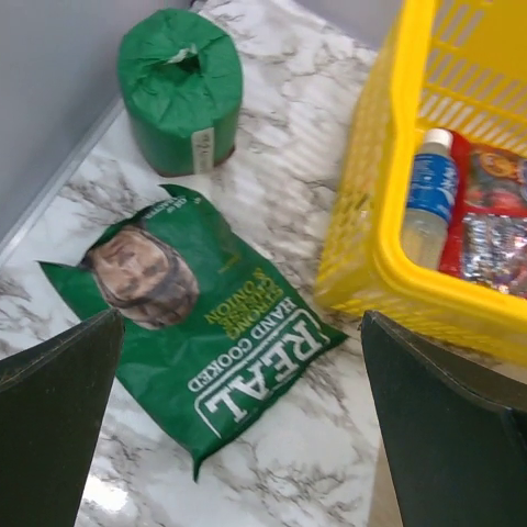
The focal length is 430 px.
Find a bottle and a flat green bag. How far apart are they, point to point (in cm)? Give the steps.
Bottle: pixel (430, 192), depth ≈ 43.5 cm
Flat green bag: pixel (202, 331), depth ≈ 40.0 cm
Difference in the image plane ≈ 26.4 cm
Depth difference = 43.5 - 40.0 = 3.5 cm
Total distance = √(difference in the image plane² + depth difference²) = √(26.4² + 3.5²) = 26.6 cm
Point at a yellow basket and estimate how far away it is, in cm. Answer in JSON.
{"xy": [388, 165], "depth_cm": 24.0}
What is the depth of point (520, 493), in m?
0.062
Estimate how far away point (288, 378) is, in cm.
40.2
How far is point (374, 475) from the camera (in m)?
0.428
